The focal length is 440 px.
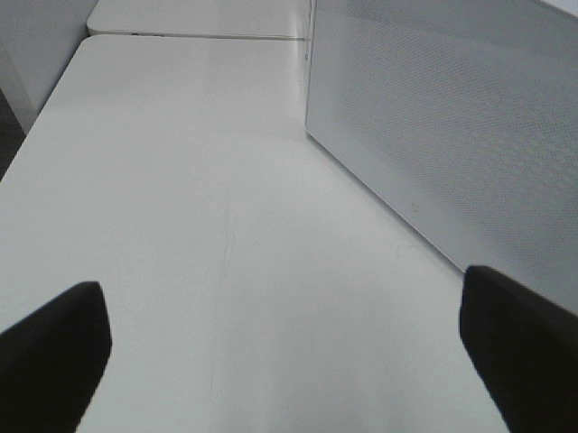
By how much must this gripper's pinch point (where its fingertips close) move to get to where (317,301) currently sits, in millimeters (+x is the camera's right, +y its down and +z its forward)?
(27, 63, 282)

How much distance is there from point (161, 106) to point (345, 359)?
403 millimetres

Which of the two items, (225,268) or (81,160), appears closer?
(225,268)

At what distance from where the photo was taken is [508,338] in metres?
0.100

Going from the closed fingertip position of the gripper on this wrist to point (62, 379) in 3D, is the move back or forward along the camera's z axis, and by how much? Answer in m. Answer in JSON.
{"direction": "back", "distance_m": 0.023}

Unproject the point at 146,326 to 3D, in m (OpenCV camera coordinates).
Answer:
(-0.120, 0.111, 0.384)

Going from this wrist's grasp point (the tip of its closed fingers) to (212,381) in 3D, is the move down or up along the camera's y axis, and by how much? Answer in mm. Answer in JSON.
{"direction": "down", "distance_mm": 114}

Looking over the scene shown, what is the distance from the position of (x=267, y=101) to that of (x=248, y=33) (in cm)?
18.9

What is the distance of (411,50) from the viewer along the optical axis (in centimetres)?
36.5

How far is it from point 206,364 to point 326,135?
0.939 feet

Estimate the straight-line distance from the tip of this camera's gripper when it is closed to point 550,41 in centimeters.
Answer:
25.1

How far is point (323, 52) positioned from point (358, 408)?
1.095ft

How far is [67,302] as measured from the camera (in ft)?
0.337

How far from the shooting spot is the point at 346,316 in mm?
394

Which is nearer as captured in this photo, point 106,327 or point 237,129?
point 106,327

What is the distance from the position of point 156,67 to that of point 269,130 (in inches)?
8.68

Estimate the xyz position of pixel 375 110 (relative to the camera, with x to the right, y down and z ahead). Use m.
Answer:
(0.085, -0.084, 0.432)

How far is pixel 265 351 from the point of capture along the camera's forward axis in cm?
37.1

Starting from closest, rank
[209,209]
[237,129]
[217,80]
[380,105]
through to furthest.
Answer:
[380,105] → [209,209] → [237,129] → [217,80]

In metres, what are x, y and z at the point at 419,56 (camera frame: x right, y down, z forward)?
(0.106, -0.113, 0.361)

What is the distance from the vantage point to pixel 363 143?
0.470 meters

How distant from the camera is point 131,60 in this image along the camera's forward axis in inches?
26.33

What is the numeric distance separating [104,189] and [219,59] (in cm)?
29.0

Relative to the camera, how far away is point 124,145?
0.541 m

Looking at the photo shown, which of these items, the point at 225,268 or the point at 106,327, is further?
the point at 225,268

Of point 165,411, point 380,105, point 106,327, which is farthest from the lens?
point 380,105

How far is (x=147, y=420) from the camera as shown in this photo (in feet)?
1.095
